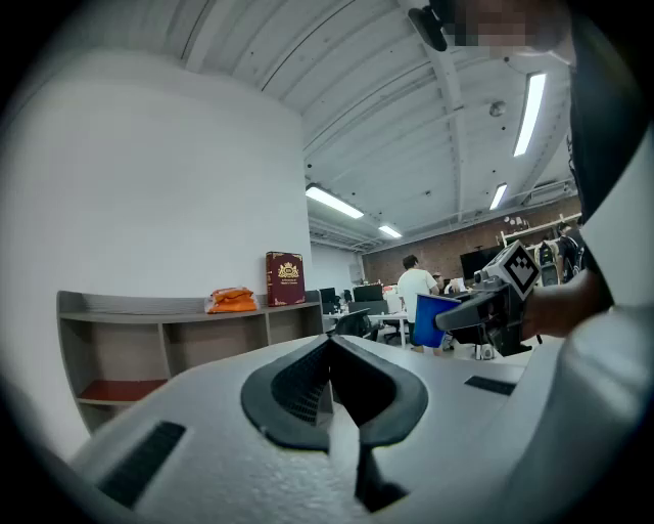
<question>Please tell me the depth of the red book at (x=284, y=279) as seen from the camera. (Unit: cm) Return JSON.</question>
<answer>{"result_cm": 62.1}</answer>
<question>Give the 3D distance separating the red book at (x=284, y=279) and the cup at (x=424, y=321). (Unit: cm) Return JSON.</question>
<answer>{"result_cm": 53.2}</answer>
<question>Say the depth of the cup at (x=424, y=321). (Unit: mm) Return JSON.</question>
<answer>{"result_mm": 195}</answer>
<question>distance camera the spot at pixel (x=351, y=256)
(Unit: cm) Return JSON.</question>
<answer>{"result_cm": 486.1}</answer>
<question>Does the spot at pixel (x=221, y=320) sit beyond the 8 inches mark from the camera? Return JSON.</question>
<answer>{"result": true}</answer>
